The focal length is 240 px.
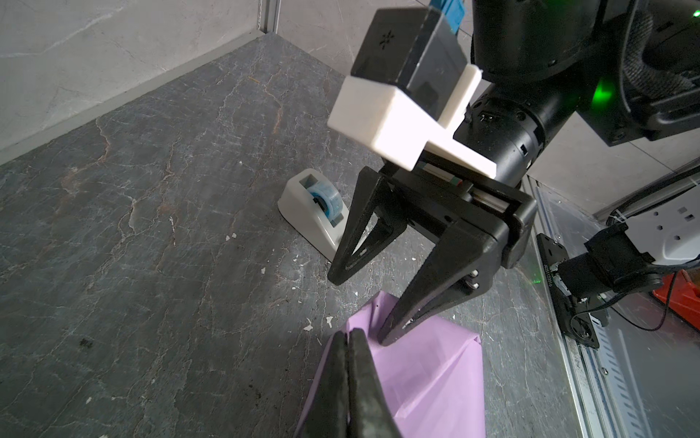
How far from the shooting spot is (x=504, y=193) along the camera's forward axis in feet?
0.401

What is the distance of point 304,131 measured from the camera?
1.395 feet

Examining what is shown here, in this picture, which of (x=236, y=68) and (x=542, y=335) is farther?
(x=236, y=68)

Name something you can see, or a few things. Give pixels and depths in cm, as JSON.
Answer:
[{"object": "tape dispenser", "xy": [310, 204], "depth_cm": 28.6}]

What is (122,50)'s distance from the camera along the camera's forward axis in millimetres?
324

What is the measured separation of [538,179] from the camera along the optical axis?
674 millimetres

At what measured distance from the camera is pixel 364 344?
0.084 meters

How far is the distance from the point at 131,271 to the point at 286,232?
0.494ft

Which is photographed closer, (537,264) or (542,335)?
(542,335)

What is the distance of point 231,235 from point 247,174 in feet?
0.292

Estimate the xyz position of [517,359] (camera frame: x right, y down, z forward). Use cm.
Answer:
(23.2, 19.7, 33.7)

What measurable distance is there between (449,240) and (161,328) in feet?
0.812

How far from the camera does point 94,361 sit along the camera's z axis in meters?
0.188

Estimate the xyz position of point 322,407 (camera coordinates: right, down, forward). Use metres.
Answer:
(-0.007, 0.047, 0.062)

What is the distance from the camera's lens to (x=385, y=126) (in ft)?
0.264

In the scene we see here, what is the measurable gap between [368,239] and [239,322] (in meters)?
0.153

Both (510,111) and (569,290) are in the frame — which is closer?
(510,111)

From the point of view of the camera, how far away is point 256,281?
10.36 inches
